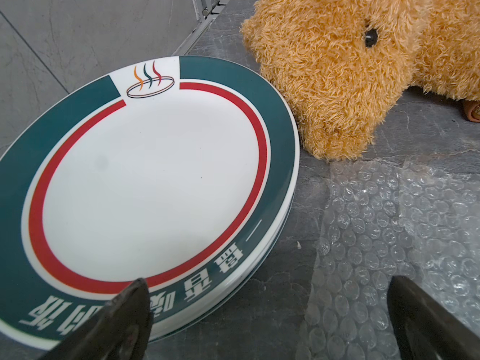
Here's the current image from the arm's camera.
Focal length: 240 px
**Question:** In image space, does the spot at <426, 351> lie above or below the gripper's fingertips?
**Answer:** below

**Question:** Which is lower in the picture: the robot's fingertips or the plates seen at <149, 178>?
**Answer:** the robot's fingertips

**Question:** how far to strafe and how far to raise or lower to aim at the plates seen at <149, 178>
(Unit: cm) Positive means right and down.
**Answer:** -8.7, 0.0

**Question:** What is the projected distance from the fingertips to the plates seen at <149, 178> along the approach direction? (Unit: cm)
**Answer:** 9.0

